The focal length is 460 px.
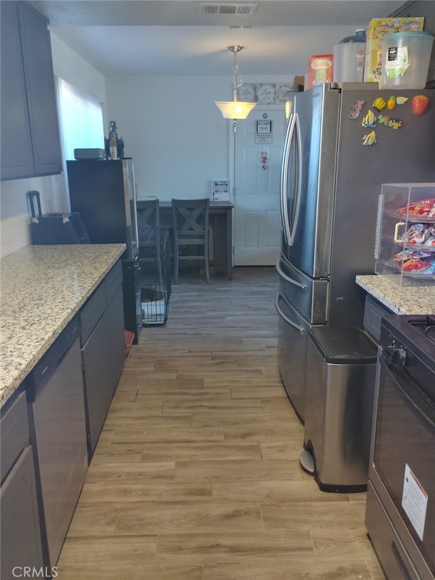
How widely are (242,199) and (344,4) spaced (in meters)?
3.74

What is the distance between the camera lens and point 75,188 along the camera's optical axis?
333cm

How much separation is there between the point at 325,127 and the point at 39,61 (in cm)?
159

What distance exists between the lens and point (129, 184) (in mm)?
3529

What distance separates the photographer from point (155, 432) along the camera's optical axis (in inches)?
97.2

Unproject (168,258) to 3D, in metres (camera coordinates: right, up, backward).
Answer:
(-0.49, 0.32, -4.57)

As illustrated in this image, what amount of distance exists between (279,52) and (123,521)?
4.16 meters

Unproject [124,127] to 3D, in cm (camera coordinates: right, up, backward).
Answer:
(-116, 204, -579)

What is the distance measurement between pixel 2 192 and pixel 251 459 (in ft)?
6.47

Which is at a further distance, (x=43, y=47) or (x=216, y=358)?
(x=216, y=358)

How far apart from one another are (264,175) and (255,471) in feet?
14.6

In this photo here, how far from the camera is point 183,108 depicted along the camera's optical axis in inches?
227

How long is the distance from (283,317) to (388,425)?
1.24 m

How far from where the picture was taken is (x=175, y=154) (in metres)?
5.89

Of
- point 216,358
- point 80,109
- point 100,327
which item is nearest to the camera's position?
point 100,327

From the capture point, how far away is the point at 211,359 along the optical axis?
11.0 ft

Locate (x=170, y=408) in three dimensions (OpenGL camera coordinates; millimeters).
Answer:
(-273, -698, -2707)

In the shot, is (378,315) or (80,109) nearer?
(378,315)

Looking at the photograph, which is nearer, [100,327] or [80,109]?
[100,327]

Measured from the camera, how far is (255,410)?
2688mm

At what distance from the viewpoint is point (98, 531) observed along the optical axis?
5.89ft

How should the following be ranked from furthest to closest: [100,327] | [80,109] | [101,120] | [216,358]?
1. [101,120]
2. [80,109]
3. [216,358]
4. [100,327]

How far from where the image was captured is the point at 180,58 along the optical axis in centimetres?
457
